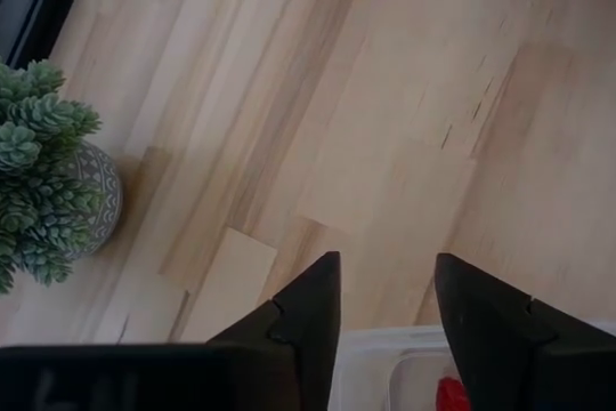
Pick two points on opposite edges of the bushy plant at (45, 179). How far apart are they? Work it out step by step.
Real span: about 12.7 cm
Endpoints: (45, 62), (45, 283)
Span in the image = 283 - 62 = 221 px
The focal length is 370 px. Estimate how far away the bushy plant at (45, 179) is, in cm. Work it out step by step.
Distance from the camera = focal length * real span / span in the image = 370 * 12.7 / 221 = 21.3 cm
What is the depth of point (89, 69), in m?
0.315
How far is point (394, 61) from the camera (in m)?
0.229
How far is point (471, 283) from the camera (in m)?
0.082
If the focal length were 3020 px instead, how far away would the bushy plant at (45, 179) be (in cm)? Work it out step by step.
Distance from the camera = focal length * real span / span in the image = 3020 * 12.7 / 221 = 173.5 cm
